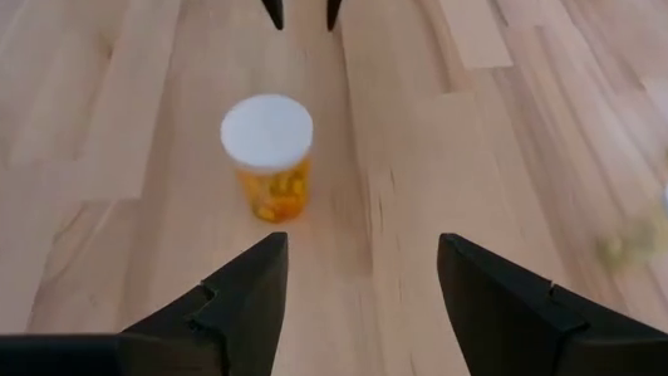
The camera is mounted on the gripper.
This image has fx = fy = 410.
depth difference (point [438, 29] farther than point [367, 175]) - 7.8 centimetres.
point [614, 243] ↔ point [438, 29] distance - 21.1 centimetres.
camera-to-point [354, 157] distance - 27.2 centimetres.
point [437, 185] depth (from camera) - 26.3 centimetres.
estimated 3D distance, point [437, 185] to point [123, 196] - 19.8 centimetres.
